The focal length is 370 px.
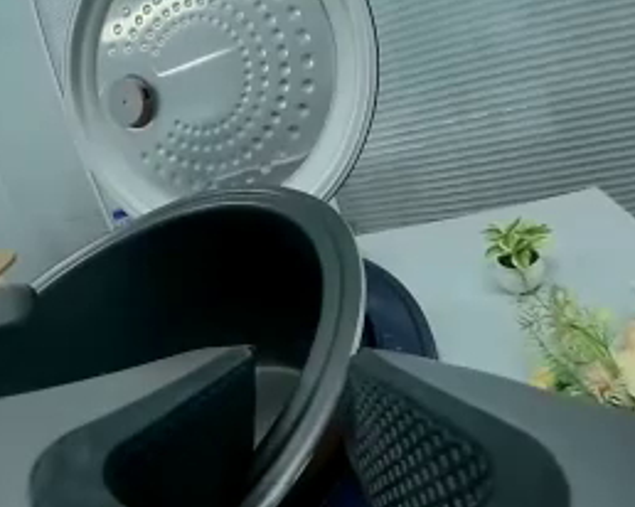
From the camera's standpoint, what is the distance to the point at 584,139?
0.729m

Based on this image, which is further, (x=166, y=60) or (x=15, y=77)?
(x=15, y=77)

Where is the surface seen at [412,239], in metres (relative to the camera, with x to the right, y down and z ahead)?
(0.166, -0.021, 0.648)

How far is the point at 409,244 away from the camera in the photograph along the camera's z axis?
638mm

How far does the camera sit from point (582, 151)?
0.744 m

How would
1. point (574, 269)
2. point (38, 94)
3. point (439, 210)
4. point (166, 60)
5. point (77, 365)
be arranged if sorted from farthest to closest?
point (38, 94)
point (439, 210)
point (574, 269)
point (166, 60)
point (77, 365)

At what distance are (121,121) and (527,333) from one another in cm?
44.9

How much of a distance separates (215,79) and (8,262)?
1.933 m

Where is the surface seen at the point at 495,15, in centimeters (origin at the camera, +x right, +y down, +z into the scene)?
(40.0, -49.4, 65.4)

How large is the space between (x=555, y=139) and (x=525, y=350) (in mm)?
622

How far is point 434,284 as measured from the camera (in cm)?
52.0

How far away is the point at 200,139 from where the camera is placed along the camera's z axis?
0.263m

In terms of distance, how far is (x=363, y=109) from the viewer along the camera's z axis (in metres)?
0.215

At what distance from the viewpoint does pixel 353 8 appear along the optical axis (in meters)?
0.188

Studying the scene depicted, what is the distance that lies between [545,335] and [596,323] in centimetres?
4.5

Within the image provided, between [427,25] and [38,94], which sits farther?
[38,94]

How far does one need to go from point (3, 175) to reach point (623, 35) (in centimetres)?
282.8

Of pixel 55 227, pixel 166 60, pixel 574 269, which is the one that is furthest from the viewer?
pixel 55 227

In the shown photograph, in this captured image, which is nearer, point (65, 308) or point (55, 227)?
point (65, 308)

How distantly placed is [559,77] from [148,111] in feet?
2.745

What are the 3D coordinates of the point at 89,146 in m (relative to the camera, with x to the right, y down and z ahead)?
(-0.199, -0.087, 0.280)

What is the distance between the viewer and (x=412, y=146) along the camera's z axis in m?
0.879

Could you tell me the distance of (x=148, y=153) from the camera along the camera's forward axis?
0.915ft
